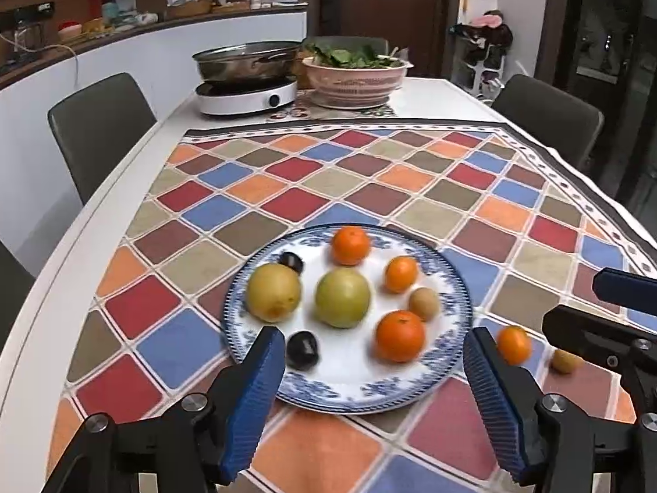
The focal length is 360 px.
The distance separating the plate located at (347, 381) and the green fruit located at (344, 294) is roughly 6.8 cm.
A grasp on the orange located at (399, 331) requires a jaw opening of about 3.8 cm.
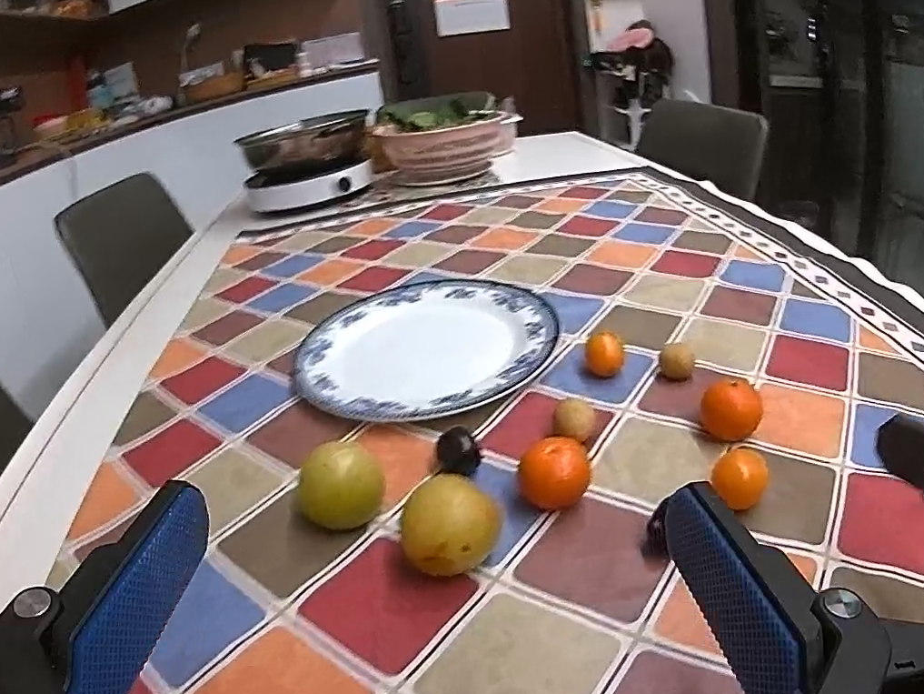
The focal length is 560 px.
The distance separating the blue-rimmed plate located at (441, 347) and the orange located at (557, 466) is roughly 19.8 cm.
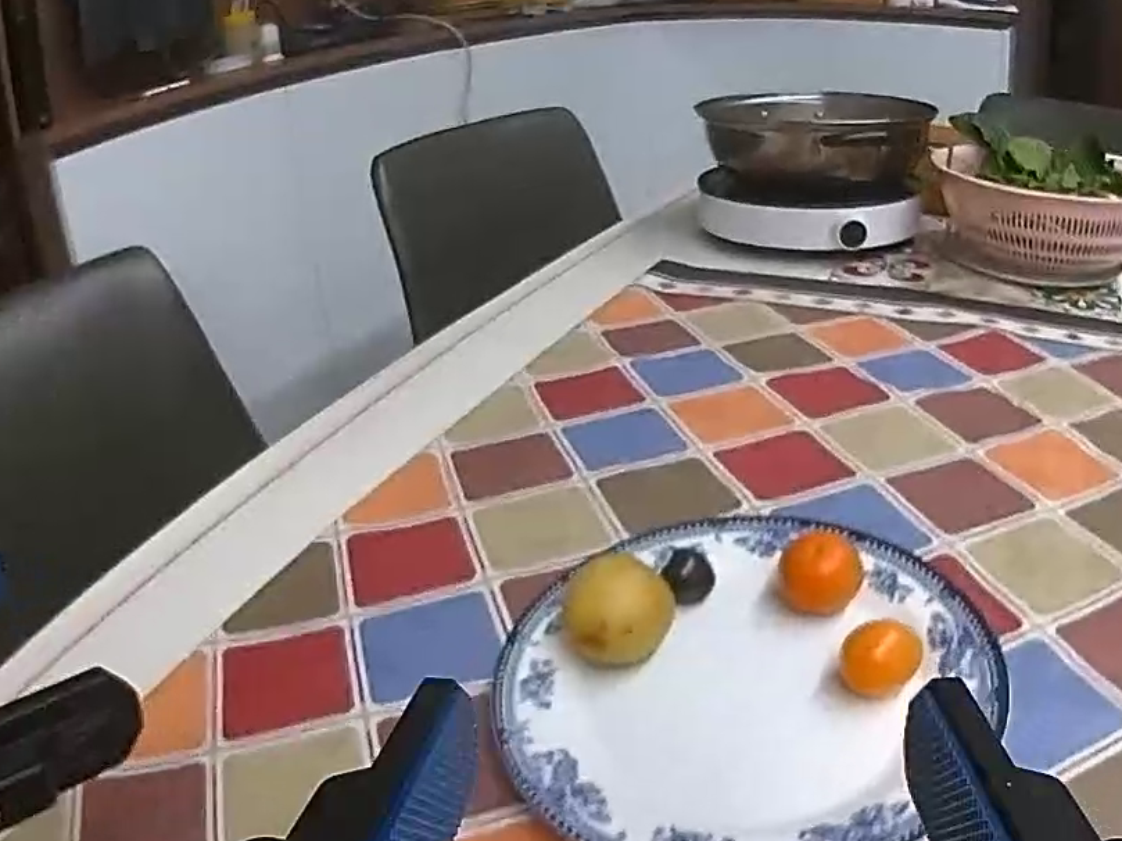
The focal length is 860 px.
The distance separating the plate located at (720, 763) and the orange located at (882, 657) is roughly 7.9 cm.
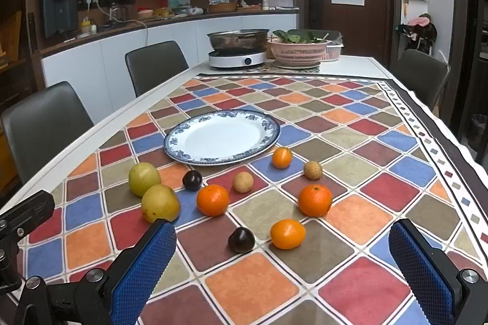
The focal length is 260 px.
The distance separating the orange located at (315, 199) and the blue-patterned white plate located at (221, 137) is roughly 25.1 cm.
